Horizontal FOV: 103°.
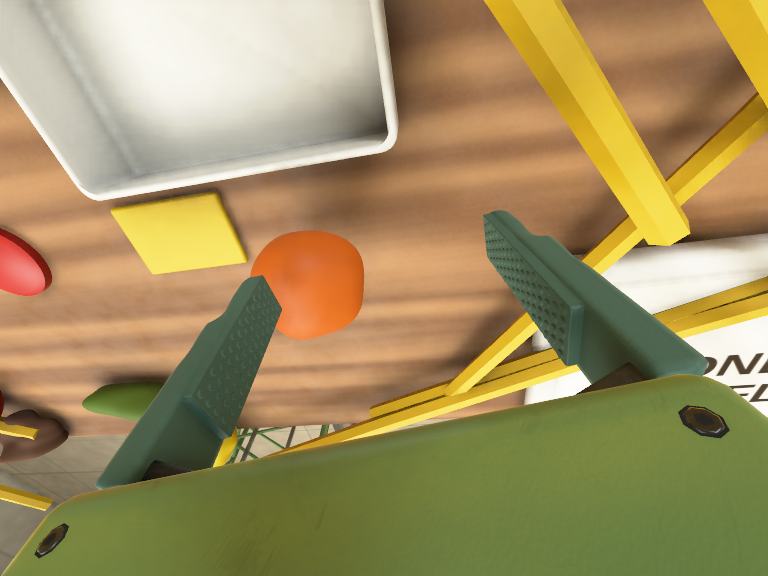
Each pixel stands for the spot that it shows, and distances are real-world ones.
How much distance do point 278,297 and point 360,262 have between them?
5.1 centimetres

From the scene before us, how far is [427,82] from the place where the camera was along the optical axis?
0.190 metres

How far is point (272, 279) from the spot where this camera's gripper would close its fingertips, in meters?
0.059

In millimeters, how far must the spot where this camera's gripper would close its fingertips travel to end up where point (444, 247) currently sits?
121

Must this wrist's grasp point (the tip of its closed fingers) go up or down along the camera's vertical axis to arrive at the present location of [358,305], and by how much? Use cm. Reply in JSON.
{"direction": "down", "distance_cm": 2.1}

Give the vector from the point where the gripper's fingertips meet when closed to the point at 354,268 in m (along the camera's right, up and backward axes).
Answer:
(-0.013, 0.001, -0.033)

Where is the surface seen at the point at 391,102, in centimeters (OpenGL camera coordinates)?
(0.4, 9.4, -15.5)

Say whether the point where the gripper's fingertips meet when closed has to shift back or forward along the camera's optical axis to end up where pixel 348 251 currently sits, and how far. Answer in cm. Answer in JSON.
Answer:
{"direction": "forward", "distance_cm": 3.1}

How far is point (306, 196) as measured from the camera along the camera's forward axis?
23.4 centimetres

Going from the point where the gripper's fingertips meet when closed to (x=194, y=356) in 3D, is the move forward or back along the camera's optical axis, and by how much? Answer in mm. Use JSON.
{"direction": "back", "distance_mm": 44}

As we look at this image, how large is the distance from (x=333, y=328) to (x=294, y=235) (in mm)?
60

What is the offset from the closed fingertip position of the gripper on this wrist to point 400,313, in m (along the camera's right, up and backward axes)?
(0.020, -0.035, -0.146)

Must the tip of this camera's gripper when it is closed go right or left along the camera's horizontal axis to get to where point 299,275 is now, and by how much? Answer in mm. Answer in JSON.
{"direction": "left", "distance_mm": 40}

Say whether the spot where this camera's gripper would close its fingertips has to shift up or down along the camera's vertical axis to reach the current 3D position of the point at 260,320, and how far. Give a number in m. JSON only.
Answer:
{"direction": "down", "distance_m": 0.025}

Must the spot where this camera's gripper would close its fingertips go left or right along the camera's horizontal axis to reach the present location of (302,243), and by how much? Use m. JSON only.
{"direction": "left", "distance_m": 0.040}

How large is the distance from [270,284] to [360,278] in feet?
0.168

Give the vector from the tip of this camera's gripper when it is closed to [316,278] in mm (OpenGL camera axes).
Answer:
(-32, -5, -18)

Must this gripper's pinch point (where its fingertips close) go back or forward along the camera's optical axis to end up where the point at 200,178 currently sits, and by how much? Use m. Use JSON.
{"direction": "forward", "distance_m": 0.035}

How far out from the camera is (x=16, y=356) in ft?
1.176

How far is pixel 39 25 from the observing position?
6.88 inches
